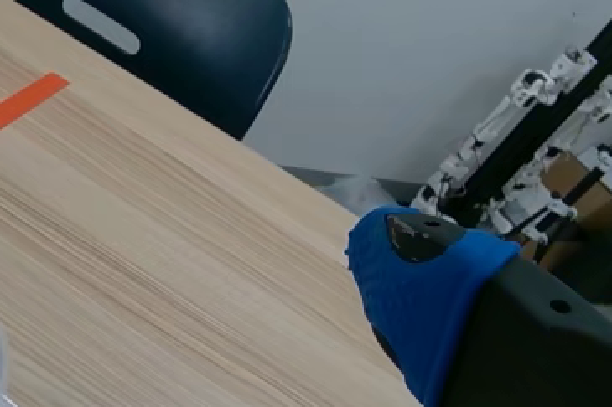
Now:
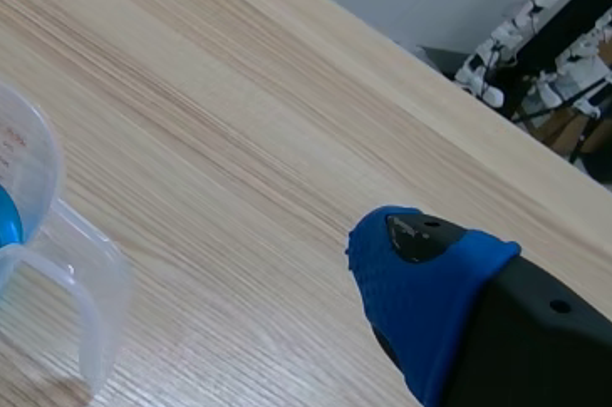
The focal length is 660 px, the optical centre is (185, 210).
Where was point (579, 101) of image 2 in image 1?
[527, 228]
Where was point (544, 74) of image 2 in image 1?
[493, 201]
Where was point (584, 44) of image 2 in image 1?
[526, 173]
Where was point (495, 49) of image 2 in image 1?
[444, 180]
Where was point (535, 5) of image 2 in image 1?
[477, 140]
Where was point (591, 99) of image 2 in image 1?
[537, 226]
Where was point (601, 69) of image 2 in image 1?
[544, 196]
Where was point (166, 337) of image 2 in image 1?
out of view
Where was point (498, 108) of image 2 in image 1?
hidden
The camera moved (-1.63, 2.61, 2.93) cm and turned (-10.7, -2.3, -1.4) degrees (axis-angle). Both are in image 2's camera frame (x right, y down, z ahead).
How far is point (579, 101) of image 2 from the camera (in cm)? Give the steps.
In image 1: (527, 228)
Lens distortion: too large to triangulate
Depth by eye ≈ 148.4 cm
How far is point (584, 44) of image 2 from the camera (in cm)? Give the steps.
In image 1: (526, 173)
Lens distortion: too large to triangulate
Depth by eye ≈ 167.0 cm
